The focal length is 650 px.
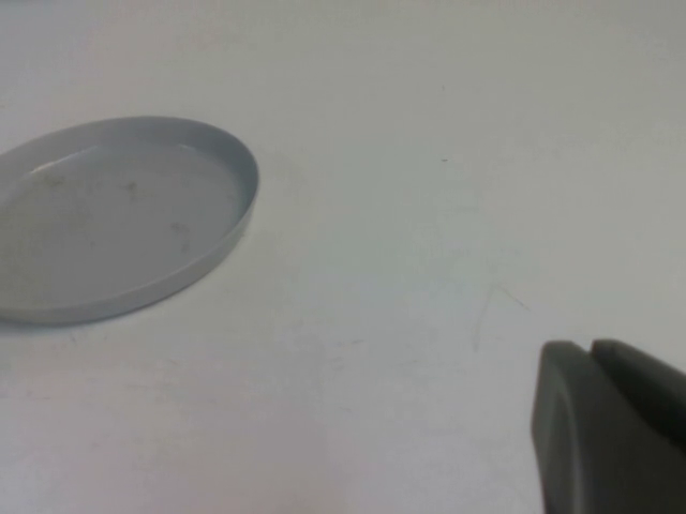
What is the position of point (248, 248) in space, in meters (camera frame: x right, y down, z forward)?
(-0.053, -0.013, 0.373)

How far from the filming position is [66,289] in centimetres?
35.1

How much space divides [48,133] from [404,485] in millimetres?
382

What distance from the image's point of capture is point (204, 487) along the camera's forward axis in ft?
0.857

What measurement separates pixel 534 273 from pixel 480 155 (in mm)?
119

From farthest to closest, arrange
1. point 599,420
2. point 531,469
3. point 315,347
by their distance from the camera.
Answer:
point 315,347 → point 531,469 → point 599,420

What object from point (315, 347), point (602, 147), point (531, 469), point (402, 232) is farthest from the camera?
point (602, 147)

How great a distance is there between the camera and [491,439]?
27.1 centimetres

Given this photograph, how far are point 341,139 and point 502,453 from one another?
26.3cm

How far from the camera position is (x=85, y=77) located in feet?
1.823

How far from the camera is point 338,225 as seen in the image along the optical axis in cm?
38.5

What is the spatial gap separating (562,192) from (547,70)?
0.170m

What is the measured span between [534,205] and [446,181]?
57 mm

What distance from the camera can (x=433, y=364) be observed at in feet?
0.990

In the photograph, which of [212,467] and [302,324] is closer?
[212,467]

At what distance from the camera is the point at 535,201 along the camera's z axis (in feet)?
1.285

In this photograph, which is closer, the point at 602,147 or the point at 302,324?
the point at 302,324

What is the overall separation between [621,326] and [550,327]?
3.3 cm

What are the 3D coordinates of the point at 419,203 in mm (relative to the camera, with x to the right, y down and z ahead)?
(48, -41, 397)

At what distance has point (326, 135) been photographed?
464 mm

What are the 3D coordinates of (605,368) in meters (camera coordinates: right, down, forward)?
(0.041, 0.015, 0.102)

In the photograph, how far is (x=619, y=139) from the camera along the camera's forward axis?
0.438m

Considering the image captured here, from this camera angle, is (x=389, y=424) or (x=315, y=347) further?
(x=315, y=347)
